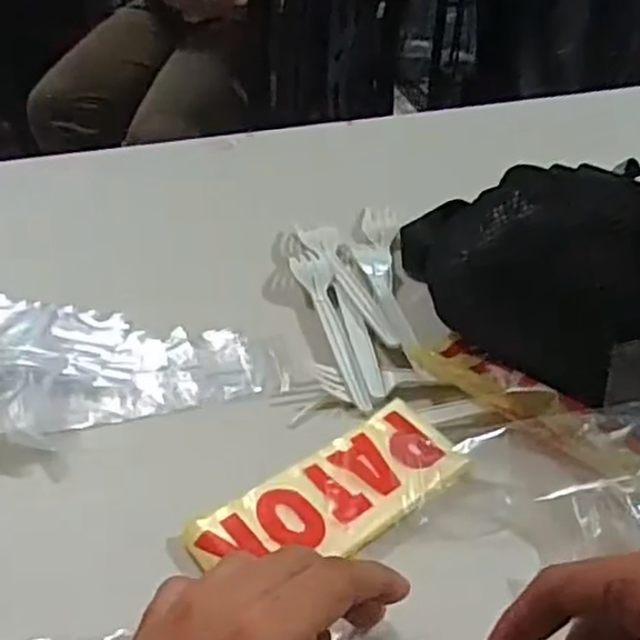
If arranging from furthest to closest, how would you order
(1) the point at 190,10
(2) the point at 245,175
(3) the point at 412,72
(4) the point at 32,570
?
(3) the point at 412,72
(1) the point at 190,10
(2) the point at 245,175
(4) the point at 32,570

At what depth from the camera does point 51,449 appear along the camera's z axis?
369 millimetres

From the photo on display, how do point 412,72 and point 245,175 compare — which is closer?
point 245,175

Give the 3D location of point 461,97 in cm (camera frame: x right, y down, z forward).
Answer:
(25.1, -39.5, 131.8)

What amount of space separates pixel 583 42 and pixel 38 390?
3.606ft

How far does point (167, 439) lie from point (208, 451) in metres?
0.02

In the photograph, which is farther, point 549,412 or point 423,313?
point 423,313

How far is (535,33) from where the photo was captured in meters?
1.17

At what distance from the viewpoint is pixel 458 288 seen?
1.418 ft

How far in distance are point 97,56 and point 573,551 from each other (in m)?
1.20

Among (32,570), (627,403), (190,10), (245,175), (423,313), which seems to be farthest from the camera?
(190,10)

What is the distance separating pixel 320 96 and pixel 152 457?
0.95 metres

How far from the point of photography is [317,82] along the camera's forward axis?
1.19m

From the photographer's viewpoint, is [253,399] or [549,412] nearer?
[549,412]

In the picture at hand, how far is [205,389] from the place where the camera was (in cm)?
40.6

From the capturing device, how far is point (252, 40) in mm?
1118

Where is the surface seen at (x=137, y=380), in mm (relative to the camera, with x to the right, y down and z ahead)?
(-98, 33, 402)

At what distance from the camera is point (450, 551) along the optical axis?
0.33 metres

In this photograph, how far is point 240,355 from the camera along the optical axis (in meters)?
0.43

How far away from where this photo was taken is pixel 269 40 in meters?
1.11

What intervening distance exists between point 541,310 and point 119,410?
233mm

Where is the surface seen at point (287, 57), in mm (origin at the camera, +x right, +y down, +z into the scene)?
(-49, -397, 1126)

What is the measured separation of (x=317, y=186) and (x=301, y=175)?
0.057 ft
